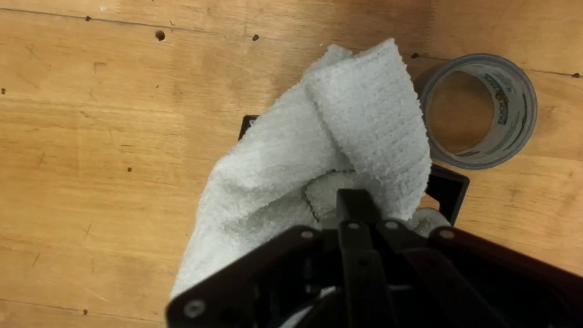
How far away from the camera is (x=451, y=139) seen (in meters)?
0.314

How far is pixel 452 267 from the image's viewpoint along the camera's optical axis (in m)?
0.096

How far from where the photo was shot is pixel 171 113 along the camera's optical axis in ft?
1.063

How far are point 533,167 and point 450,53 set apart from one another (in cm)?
13.4

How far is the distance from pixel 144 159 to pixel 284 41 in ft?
0.587

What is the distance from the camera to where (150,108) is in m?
0.324

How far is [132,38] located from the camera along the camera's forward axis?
1.029ft

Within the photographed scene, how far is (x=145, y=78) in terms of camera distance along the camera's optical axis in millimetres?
319

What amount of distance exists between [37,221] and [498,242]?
1.545ft

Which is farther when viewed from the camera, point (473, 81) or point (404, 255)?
point (473, 81)

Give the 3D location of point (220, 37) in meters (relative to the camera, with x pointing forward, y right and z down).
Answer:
(0.309, -0.067, -0.119)

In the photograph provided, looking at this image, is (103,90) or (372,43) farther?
(103,90)

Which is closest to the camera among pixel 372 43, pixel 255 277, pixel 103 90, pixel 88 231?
pixel 255 277

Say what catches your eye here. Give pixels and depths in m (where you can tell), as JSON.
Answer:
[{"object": "tape roll", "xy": [525, 109], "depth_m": 0.264}, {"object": "towel", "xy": [282, 155]}]

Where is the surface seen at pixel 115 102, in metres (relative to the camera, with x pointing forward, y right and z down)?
(0.325, -0.173, -0.061)

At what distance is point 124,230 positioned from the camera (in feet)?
1.136

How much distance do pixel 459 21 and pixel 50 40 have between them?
1.241 ft

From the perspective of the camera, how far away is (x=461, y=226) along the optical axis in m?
0.328
